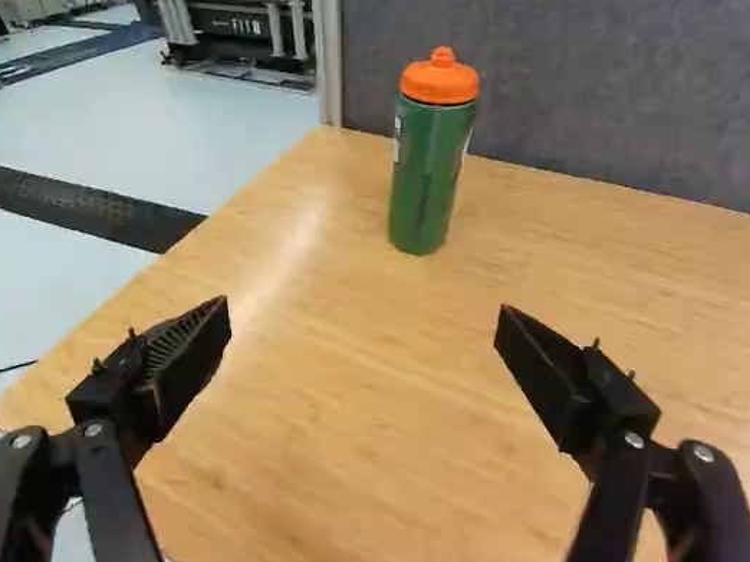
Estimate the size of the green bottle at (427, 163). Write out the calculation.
True size ≈ 21.9 cm
Edges: (414, 254), (445, 47)
Size in pixels = √((445 - 414)² + (254 - 47)²) = 209 px
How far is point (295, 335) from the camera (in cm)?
33.5
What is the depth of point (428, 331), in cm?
34.0
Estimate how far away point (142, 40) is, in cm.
369.5
